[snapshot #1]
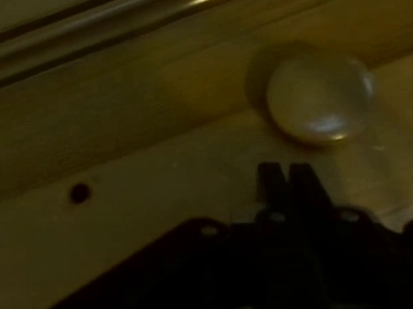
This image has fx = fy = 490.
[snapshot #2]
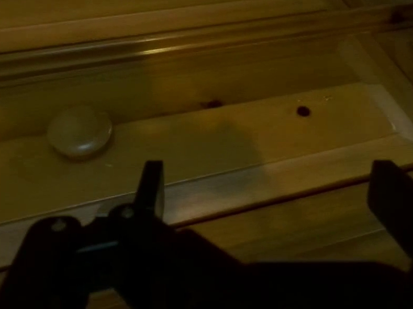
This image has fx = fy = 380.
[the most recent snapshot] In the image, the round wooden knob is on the left.
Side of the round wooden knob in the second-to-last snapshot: right.
